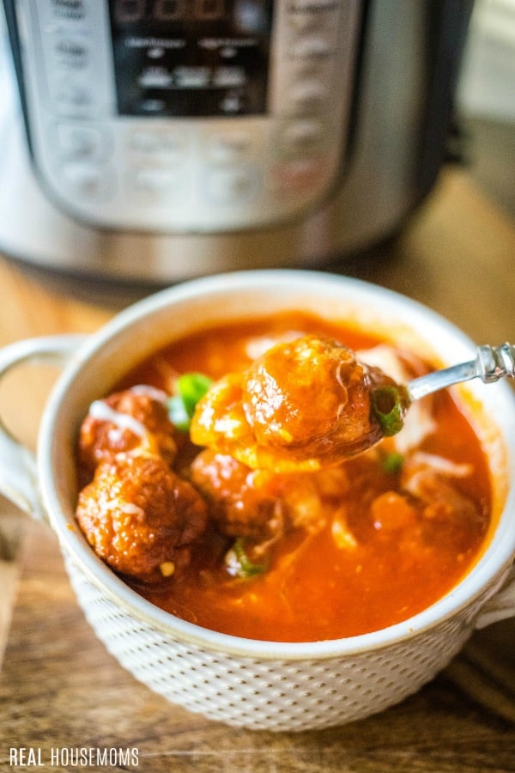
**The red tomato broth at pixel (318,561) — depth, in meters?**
0.302 m

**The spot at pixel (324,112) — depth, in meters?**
0.360 m

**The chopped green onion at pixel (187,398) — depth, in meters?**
0.323 m

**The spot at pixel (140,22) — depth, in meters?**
0.330 m

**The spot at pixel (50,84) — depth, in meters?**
0.346 m

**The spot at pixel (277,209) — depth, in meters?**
0.376 m

